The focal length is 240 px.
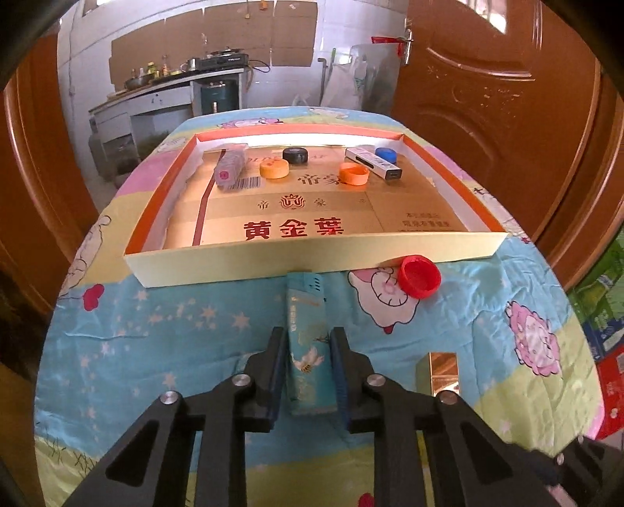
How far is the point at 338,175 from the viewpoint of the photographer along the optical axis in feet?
0.76

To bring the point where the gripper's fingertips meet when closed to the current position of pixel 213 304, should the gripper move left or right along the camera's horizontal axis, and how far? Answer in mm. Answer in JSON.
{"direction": "left", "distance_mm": 58}

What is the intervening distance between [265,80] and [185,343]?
6.718ft

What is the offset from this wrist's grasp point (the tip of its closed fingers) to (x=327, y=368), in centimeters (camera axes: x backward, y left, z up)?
(2.2, -0.9, -1.1)

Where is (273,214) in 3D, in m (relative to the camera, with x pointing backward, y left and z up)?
(-0.188, 0.029, 0.047)

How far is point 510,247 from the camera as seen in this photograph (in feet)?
0.66

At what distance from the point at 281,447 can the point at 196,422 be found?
48 millimetres

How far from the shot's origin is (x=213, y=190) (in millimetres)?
205

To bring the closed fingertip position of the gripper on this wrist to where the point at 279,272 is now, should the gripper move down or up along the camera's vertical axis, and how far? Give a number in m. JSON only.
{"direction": "up", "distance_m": 0.035}

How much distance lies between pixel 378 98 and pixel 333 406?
171.9cm

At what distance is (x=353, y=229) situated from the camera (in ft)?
0.61

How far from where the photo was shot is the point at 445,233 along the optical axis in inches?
5.68

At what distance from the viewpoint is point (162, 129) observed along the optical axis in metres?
1.39

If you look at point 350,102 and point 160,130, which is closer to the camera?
point 350,102

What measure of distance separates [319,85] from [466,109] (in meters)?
1.53

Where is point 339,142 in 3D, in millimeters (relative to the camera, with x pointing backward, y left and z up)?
(-297, -42, 181)

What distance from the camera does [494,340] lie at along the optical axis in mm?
127

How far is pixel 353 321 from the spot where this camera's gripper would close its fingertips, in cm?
2.7

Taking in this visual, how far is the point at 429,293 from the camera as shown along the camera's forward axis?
14.3 centimetres

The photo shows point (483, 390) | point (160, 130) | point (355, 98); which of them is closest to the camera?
point (483, 390)

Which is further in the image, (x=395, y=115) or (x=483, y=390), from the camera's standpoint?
(x=395, y=115)

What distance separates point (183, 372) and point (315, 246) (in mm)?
102

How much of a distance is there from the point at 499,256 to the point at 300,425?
233 millimetres

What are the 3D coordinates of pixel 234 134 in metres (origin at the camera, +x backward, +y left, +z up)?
(-0.265, 0.098, 0.180)

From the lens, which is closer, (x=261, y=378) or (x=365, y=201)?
(x=261, y=378)

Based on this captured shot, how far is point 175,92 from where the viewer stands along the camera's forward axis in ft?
3.34

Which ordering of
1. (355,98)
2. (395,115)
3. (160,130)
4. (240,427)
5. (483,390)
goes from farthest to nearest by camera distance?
(160,130) → (355,98) → (395,115) → (483,390) → (240,427)
